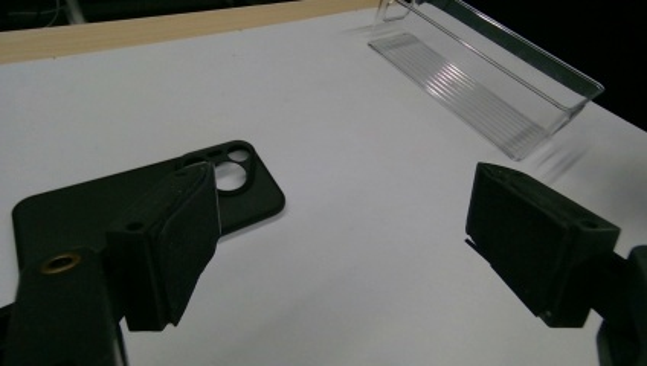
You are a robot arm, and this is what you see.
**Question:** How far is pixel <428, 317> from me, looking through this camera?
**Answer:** Approx. 22.7 centimetres

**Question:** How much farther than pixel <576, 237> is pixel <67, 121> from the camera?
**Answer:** Approx. 20.2 centimetres

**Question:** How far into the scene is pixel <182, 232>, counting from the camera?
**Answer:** Approx. 7.6 centimetres

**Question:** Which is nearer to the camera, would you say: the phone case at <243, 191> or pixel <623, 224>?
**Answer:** The phone case at <243, 191>

